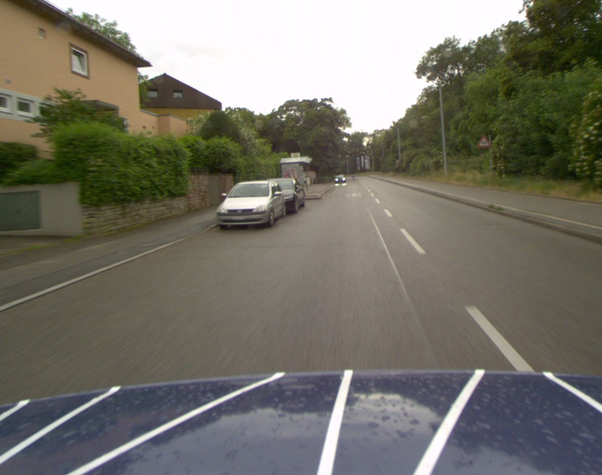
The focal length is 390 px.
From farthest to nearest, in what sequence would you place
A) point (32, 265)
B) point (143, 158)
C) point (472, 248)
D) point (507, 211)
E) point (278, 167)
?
point (278, 167) > point (143, 158) > point (507, 211) > point (32, 265) > point (472, 248)

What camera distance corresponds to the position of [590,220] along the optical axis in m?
9.28

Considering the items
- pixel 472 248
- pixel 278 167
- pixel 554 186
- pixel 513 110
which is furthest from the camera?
pixel 278 167

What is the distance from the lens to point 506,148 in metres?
21.8

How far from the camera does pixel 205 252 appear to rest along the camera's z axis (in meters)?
9.23

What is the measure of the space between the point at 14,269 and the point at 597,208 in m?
14.8

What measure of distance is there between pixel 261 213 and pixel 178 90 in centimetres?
3593

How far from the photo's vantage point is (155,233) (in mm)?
12407

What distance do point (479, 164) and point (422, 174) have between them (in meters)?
15.4

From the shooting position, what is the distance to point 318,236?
10.5 meters

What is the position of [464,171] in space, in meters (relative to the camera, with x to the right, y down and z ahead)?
(14.09, -5.62, 31.37)

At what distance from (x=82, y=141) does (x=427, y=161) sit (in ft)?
127

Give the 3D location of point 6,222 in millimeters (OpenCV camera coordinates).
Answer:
(-8149, -543, 12134)

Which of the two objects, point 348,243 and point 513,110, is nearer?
point 348,243

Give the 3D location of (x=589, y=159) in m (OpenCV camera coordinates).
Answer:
(10.87, -2.86, 13.10)

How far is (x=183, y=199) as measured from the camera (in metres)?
17.4

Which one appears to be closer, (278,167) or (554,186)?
(554,186)

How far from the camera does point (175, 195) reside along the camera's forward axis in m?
16.4

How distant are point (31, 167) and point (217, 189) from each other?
11962 millimetres

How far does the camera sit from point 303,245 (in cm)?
936

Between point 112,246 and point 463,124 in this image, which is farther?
point 463,124

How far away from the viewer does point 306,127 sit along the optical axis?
73898 millimetres

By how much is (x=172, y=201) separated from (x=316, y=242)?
347 inches
